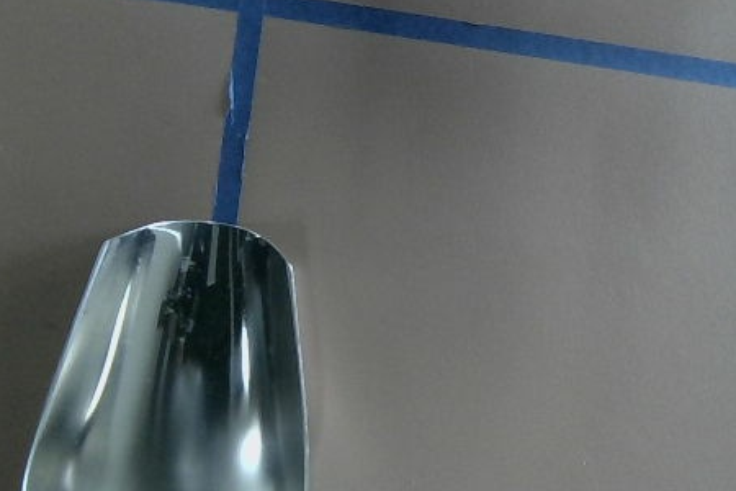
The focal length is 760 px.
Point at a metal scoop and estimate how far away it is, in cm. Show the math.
Pixel: (164, 485)
Edges: (45, 406), (305, 487)
Size in pixels = sqrt((305 - 45)^2 + (487 - 406)^2) = 272 px
Actual size ≈ 9.7 cm
Depth = focal length * actual size / size in pixels = 760 * 9.7 / 272 = 27.1 cm
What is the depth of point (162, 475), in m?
0.274
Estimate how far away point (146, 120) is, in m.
0.299
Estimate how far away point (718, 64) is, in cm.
31.7
